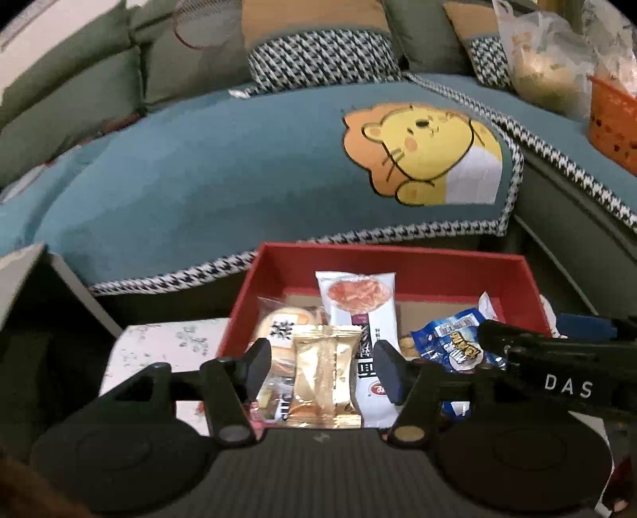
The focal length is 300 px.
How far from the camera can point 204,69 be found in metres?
0.62

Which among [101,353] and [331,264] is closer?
[331,264]

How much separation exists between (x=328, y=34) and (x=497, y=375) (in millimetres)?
697

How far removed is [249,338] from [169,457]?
0.22m

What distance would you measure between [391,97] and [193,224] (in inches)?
15.03

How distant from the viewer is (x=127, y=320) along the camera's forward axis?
413 millimetres

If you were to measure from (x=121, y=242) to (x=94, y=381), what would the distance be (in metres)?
0.26

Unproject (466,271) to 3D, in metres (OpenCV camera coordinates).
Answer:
(0.149, -0.005, 0.283)

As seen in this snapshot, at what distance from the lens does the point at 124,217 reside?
12.31 inches

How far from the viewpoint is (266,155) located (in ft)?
1.04

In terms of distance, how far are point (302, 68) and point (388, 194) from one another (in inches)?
15.48

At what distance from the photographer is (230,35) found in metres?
0.57

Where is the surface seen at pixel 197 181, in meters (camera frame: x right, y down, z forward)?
(-0.145, -0.111, 0.314)

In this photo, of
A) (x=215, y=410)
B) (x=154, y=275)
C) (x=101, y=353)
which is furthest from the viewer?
(x=101, y=353)

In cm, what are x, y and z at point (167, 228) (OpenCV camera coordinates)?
(-18.9, -5.9, 32.5)

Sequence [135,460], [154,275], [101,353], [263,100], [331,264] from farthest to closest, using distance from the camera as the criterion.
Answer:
[263,100] → [101,353] → [154,275] → [331,264] → [135,460]

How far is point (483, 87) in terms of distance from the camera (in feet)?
1.68

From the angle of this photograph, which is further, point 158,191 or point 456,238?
point 456,238

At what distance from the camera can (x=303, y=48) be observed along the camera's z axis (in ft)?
1.64

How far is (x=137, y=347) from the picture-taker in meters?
0.31

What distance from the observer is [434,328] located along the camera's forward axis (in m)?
0.24

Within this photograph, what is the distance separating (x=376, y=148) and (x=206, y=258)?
24.6cm
